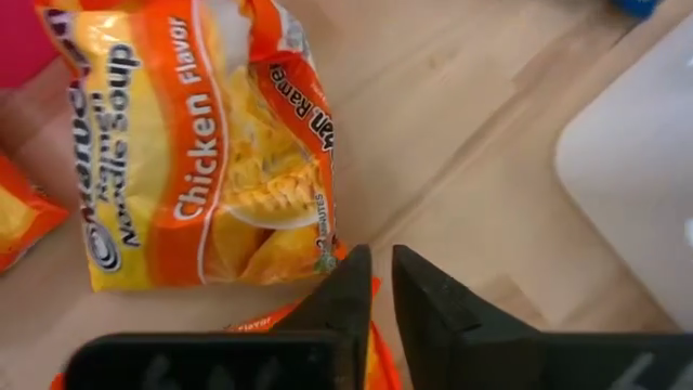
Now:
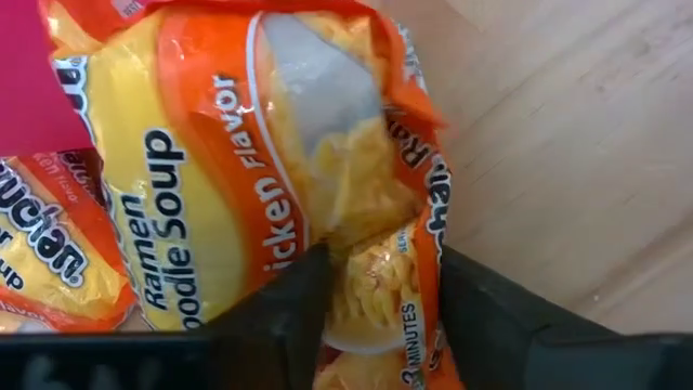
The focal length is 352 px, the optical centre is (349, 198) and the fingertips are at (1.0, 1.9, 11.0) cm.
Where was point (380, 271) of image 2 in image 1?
[297, 173]
